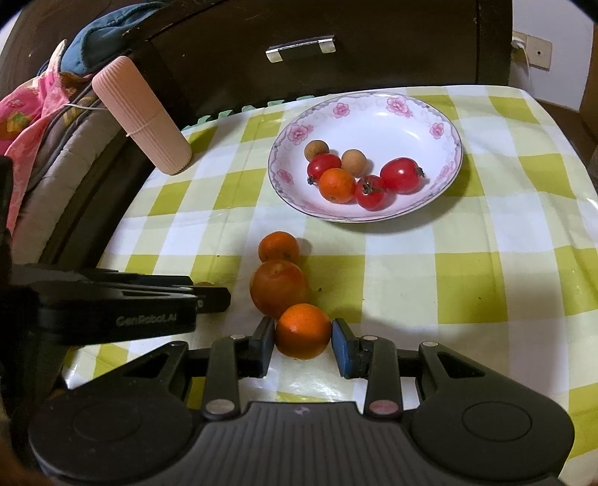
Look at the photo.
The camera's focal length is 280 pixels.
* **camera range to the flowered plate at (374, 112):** 10.8 in.
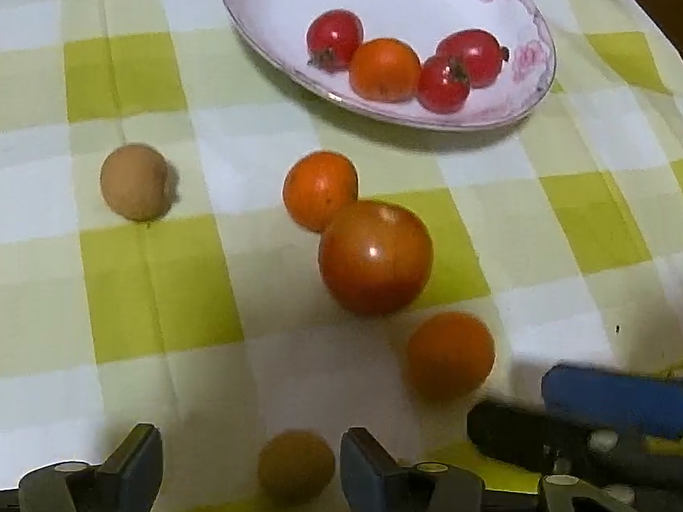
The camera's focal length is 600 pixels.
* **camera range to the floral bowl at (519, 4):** 11.4 in.
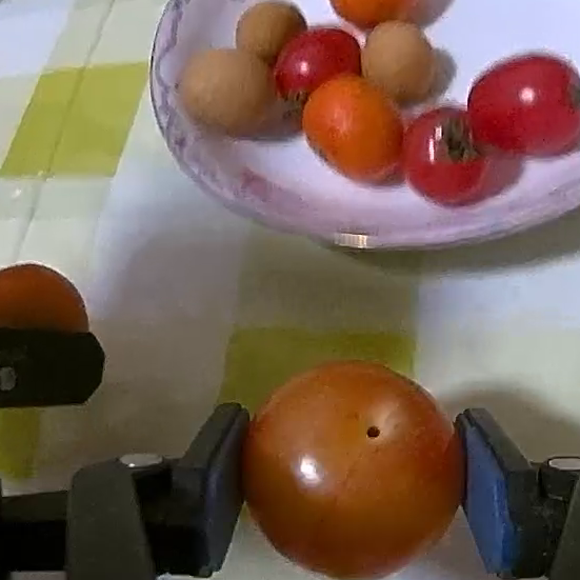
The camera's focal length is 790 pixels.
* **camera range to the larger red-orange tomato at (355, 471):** 4.7 in.
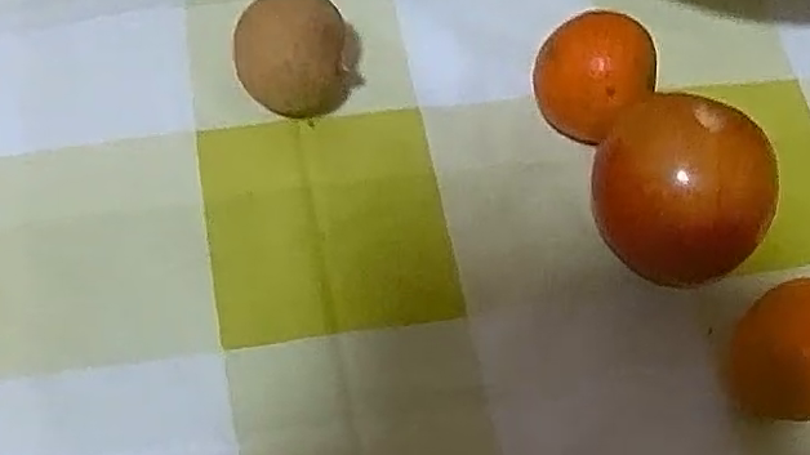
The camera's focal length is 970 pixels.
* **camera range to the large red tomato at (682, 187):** 8.0 in.
